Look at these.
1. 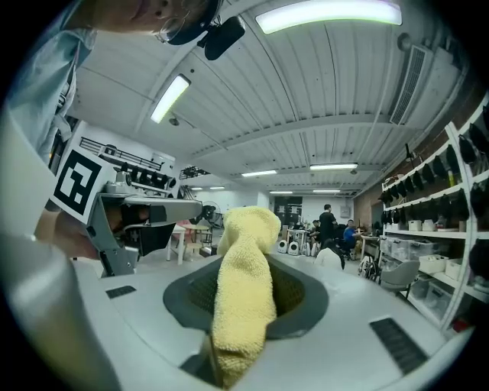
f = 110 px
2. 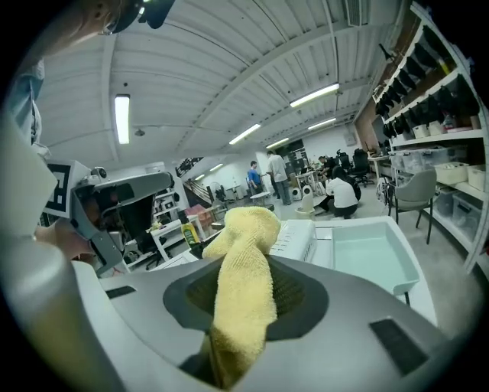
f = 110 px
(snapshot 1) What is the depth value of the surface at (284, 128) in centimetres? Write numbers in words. Two hundred centimetres.
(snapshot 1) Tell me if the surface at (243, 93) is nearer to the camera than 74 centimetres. No.
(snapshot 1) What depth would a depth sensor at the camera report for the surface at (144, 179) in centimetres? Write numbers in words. Two hundred twenty-two centimetres.
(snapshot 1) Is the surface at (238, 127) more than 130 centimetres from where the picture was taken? Yes.
